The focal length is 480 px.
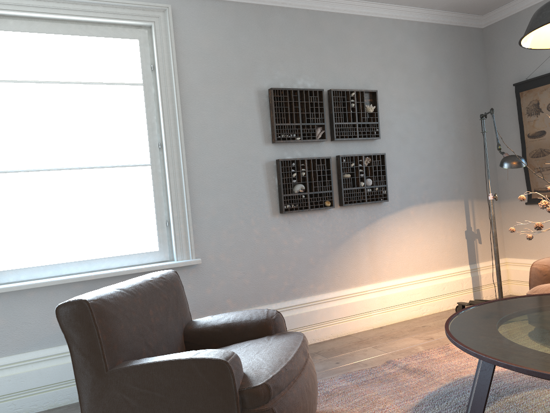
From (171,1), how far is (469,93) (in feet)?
9.61

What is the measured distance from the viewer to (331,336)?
3769 millimetres

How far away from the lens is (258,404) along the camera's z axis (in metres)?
1.77

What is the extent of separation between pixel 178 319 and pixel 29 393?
3.82 ft

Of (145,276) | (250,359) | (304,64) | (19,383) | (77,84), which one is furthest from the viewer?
(304,64)

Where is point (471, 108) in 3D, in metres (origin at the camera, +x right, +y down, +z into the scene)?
(1.92, -0.92, 4.63)

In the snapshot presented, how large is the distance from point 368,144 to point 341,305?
4.49 ft

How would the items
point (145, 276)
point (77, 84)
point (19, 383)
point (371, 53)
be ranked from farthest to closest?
point (371, 53), point (77, 84), point (19, 383), point (145, 276)

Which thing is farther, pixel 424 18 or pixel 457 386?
pixel 424 18

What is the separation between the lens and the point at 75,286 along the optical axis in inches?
119

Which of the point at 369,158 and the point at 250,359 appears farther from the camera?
the point at 369,158

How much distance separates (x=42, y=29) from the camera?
3039mm

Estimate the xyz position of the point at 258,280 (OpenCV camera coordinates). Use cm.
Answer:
(-13, 58, 356)

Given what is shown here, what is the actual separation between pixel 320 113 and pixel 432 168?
128 cm

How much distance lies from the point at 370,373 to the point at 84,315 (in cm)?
173

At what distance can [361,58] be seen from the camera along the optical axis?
4.08 m

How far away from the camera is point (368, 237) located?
13.2 feet

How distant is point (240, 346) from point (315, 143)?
198 cm

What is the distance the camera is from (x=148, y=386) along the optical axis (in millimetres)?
1842

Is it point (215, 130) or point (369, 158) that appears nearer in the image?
point (215, 130)

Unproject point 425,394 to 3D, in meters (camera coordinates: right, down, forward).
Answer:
(0.79, 1.00, 2.49)

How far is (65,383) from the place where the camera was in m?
2.93

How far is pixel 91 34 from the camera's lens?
3.17m
